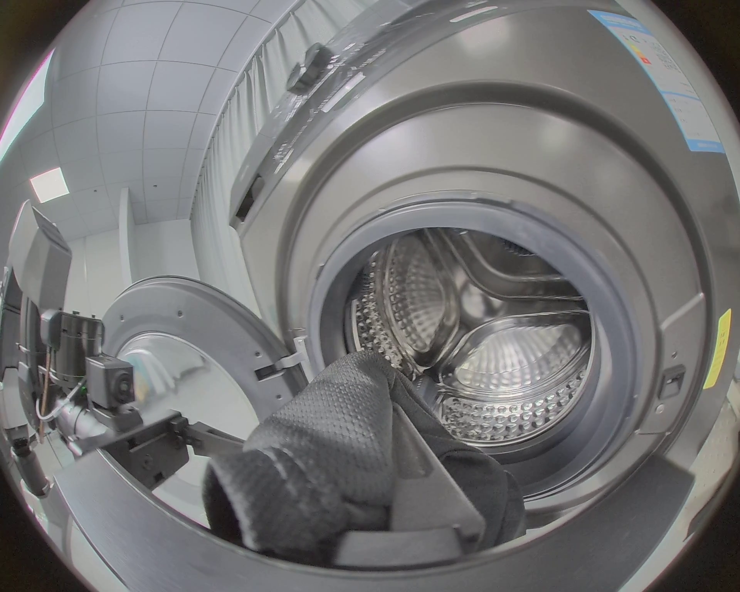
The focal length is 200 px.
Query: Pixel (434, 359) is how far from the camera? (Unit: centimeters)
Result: approximately 49.4 cm
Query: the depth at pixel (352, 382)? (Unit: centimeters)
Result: approximately 7.9 cm
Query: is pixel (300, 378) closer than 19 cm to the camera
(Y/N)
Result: N
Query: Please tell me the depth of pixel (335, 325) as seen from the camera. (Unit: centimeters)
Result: approximately 26.9 cm
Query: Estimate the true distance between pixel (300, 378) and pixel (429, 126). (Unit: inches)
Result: approximately 13.1 in
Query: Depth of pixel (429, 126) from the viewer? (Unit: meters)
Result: approximately 0.106 m
